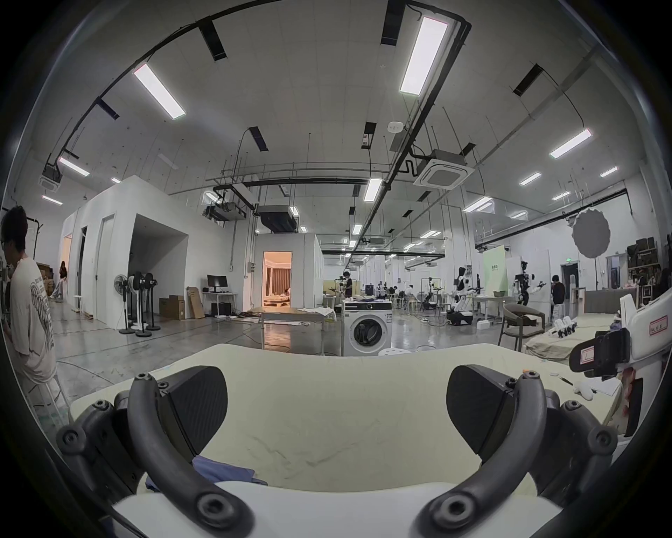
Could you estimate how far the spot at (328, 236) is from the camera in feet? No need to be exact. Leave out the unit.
32

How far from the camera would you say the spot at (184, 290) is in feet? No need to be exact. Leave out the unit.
15

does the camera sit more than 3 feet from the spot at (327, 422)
No

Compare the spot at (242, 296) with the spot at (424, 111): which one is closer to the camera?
spot at (424, 111)

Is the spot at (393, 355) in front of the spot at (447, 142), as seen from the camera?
Yes

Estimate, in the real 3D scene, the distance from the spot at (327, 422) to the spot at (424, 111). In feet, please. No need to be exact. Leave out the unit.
12

